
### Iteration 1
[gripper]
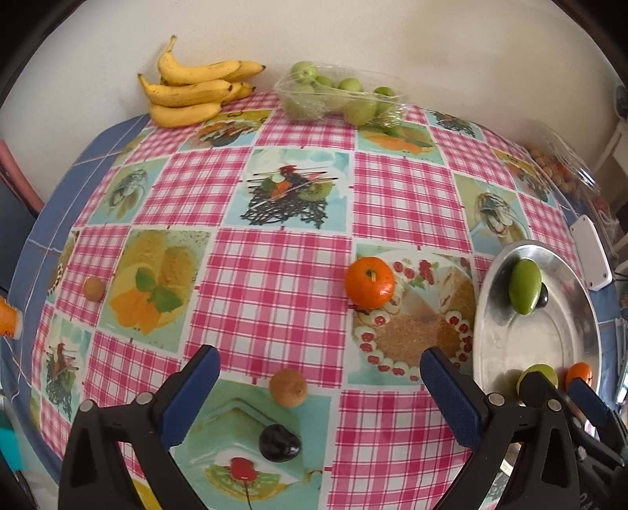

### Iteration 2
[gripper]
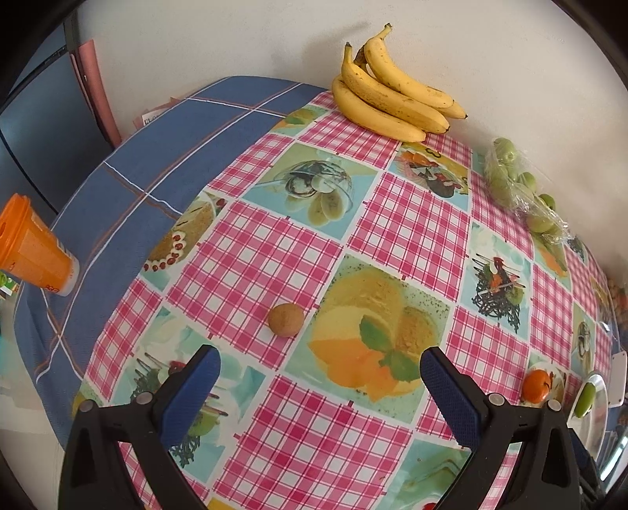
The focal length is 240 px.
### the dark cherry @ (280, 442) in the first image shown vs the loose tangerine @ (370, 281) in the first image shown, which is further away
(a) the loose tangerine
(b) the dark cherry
a

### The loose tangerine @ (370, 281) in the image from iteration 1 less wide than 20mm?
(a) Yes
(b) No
b

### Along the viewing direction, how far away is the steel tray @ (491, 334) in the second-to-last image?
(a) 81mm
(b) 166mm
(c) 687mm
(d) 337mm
b

